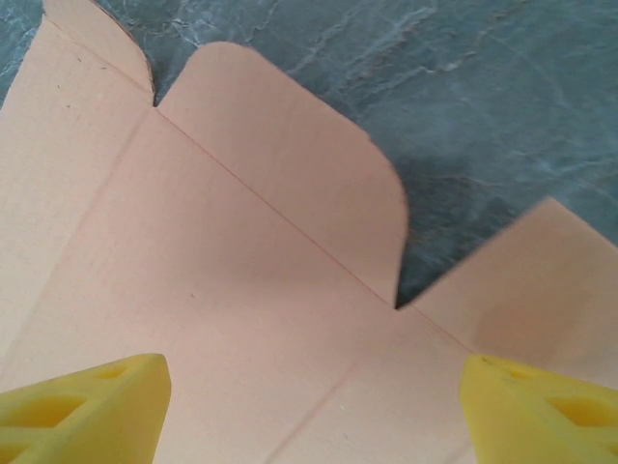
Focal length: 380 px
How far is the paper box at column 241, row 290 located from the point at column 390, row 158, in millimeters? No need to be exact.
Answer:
62
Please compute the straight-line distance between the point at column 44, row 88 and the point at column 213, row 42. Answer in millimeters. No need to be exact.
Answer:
70
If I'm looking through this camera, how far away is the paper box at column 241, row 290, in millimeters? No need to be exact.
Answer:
123
